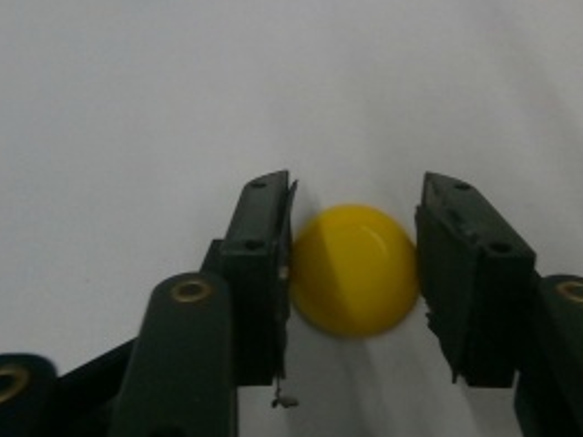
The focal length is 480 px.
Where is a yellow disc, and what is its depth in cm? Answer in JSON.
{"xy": [355, 285], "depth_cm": 9.8}
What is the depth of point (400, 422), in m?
0.10
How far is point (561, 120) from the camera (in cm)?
12.6
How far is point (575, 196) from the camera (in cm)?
11.7
